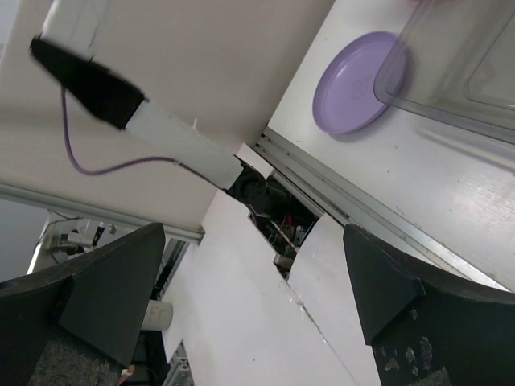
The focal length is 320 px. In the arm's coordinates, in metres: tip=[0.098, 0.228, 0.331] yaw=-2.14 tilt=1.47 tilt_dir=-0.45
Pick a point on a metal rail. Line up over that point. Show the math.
Metal rail: at (353, 217)
Where the gripper would land: (511, 309)
Error right in the picture ≈ -0.167 m
Error up in the picture ≈ 0.167 m
Picture right, in the arm's axes = (cos(yaw), sin(yaw)) = (cos(-2.14), sin(-2.14)) = (-0.539, -0.842)
Picture up, in the arm's axes = (-sin(yaw), cos(yaw)) = (0.842, -0.539)
Move = error right · picture right + error up · picture up = -0.167 · (-0.539, -0.842) + 0.167 · (0.842, -0.539) = (0.231, 0.051) m
Target = tip + move = (0.098, 0.228) + (0.231, 0.051) = (0.329, 0.279) m
Length of the move = √(0.231² + 0.051²) = 0.237 m
Lined up already (within 0.02 m)? 0.237 ≥ 0.02, so no
